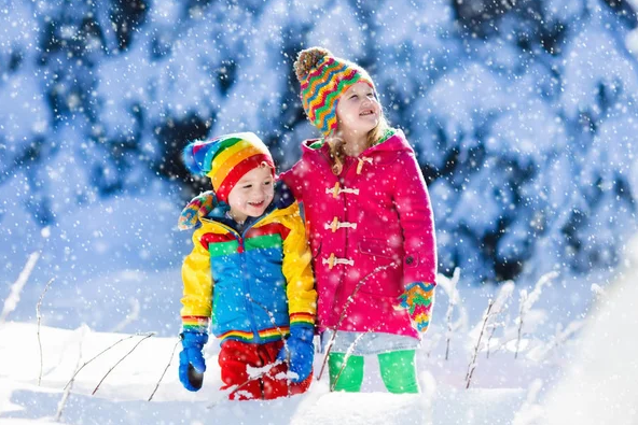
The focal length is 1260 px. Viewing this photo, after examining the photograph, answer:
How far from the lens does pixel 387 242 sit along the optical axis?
6.14m

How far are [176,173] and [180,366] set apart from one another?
23.7ft

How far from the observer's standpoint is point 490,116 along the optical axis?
560 inches

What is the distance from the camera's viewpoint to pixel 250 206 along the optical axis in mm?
6000

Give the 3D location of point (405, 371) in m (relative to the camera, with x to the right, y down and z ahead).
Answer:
(0.42, 0.77, 6.09)

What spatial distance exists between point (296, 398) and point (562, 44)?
34.5ft

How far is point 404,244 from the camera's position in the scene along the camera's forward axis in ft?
19.8

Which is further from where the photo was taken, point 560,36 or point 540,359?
point 560,36

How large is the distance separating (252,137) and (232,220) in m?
0.48

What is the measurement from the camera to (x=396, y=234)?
618cm

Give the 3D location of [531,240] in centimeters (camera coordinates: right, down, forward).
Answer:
(246, 32, 1459)

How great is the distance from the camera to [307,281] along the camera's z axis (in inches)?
236

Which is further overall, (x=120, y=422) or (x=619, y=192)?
(x=619, y=192)

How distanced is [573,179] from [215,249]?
8.79 metres

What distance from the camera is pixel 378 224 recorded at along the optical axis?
618 cm

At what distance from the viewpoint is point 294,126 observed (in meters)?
13.0

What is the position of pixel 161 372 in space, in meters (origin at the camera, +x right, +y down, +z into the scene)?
(-1.06, 1.08, 8.52)

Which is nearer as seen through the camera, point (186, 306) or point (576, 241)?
point (186, 306)

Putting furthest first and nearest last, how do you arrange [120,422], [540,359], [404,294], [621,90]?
[621,90] > [540,359] > [404,294] > [120,422]

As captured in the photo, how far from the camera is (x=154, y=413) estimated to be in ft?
13.1

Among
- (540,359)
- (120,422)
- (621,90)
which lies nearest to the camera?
(120,422)

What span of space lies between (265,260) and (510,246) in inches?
352

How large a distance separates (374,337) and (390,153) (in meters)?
0.92
